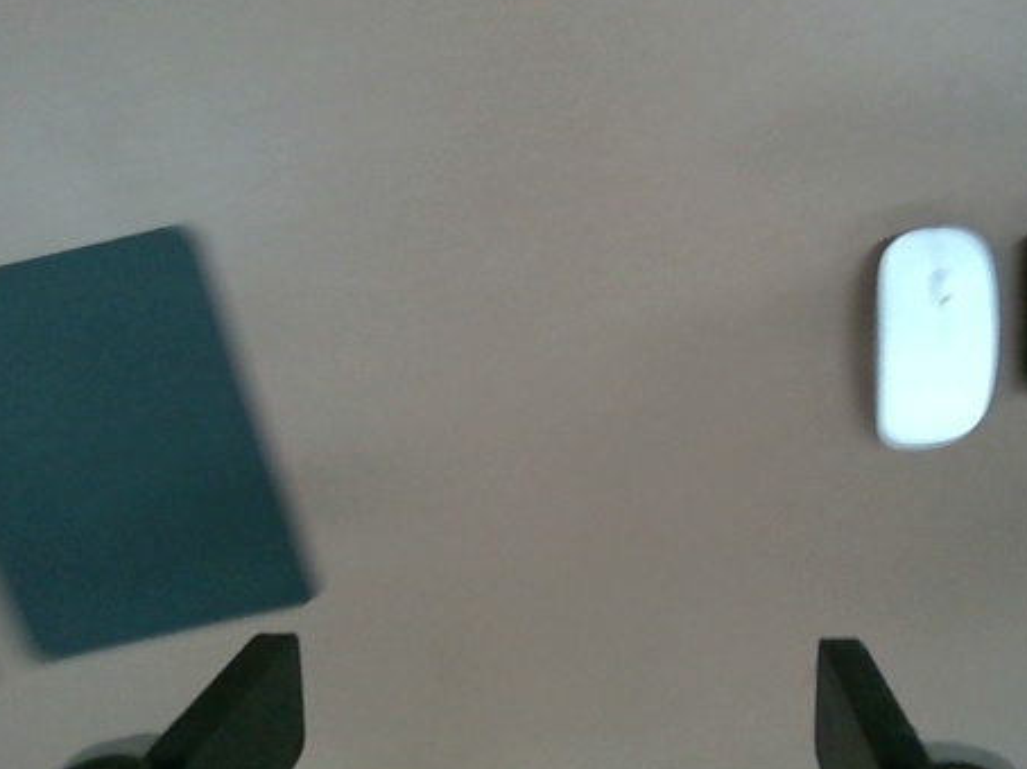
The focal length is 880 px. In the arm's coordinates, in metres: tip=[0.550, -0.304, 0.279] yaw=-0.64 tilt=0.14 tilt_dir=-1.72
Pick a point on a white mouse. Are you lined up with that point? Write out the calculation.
White mouse: pixel (935, 270)
Going straight down, the gripper lands at: (555, 357)
Gap right in the image ≈ 0.185 m
Gap up in the image ≈ 0.043 m
Image right, in the arm's axes = (cos(yaw), sin(yaw)) = (cos(-0.64), sin(-0.64)) = (0.802, -0.597)
Image up, in the arm's axes = (-sin(yaw), cos(yaw)) = (0.597, 0.802)
Move = gap right × image right + gap up × image up = 0.185 × (0.802, -0.597) + 0.043 × (0.597, 0.802) = (0.174, -0.076) m
Target = tip + move = (0.550, -0.304) + (0.174, -0.076) = (0.724, -0.380) m
Distance to move = √(0.174² + (-0.076)²) = 0.190 m
Lined up (within 0.02 m)? 0.190 ≥ 0.02, so no
